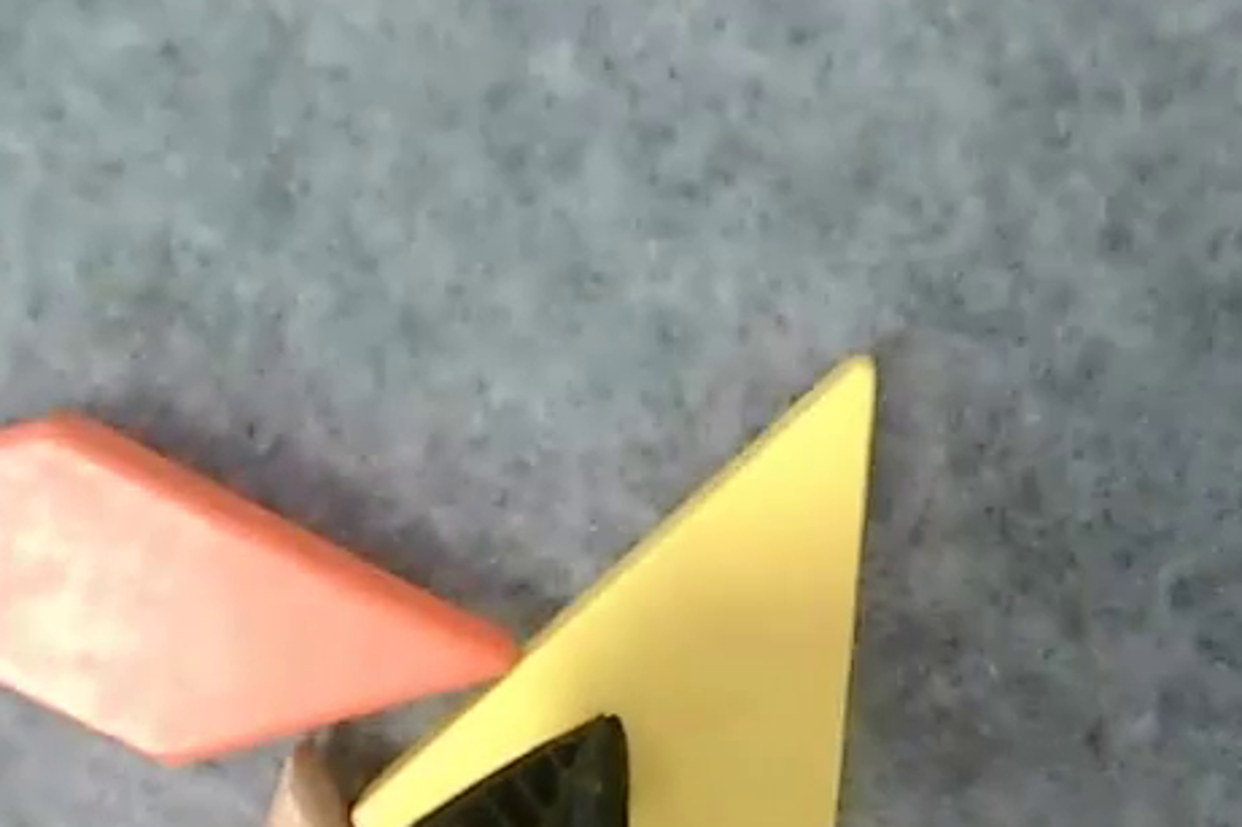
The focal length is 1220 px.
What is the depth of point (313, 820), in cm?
12.5
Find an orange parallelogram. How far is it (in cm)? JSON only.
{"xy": [133, 615], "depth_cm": 12.0}
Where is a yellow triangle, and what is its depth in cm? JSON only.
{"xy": [699, 752], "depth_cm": 12.8}
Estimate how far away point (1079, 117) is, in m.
0.123
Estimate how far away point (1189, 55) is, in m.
0.122
